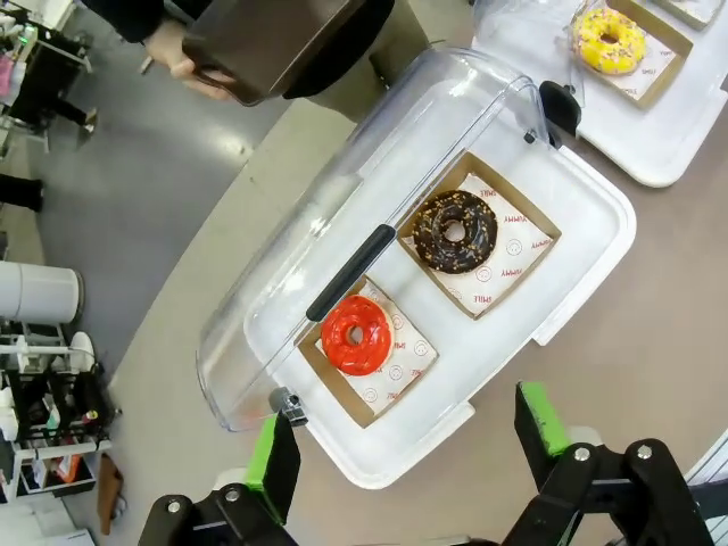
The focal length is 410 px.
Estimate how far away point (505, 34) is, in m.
0.451
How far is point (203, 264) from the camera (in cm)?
183.6
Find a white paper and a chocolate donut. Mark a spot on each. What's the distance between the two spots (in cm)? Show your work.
White paper: at (521, 241), depth ≈ 42.7 cm
Chocolate donut: at (448, 256), depth ≈ 44.5 cm
Gap in the image plane ≈ 8.1 cm
Depth gap = 44.5 - 42.7 = 1.8 cm
Distance = √(gap in the image plane² + depth gap²) = √(8.1² + 1.8²) = 8.3 cm
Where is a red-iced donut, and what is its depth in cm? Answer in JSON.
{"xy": [357, 338], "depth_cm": 48.9}
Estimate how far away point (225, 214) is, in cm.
180.3
